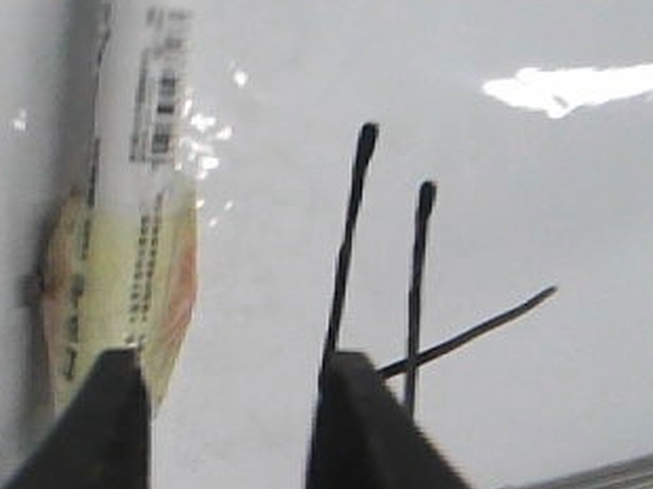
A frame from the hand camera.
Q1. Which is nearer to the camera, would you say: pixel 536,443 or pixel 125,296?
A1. Between pixel 536,443 and pixel 125,296, the one closer to the camera is pixel 125,296.

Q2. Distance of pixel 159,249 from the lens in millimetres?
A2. The z-distance from the camera to pixel 159,249 is 182 millimeters.

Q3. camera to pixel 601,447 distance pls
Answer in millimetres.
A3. In this image, the depth of pixel 601,447 is roughly 281 millimeters.

